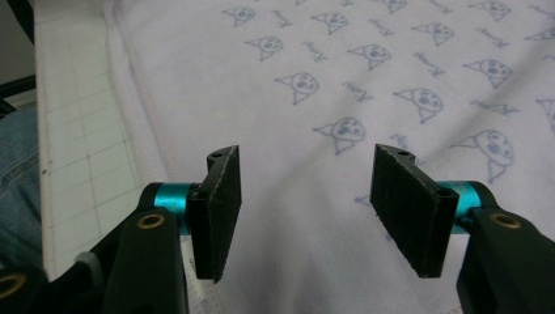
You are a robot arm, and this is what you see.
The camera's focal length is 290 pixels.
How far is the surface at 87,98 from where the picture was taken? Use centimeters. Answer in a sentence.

From the viewpoint of this photo, the surface at 87,98 is 21.0 centimeters away.

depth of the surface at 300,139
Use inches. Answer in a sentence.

The z-distance from the camera to the surface at 300,139 is 6.8 inches.

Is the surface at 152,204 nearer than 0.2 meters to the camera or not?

yes

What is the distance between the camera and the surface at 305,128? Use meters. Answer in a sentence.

The distance from the camera to the surface at 305,128 is 0.177 meters.

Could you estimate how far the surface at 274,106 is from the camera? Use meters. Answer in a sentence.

The range from the camera to the surface at 274,106 is 0.189 meters.

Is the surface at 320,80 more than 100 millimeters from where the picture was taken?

yes

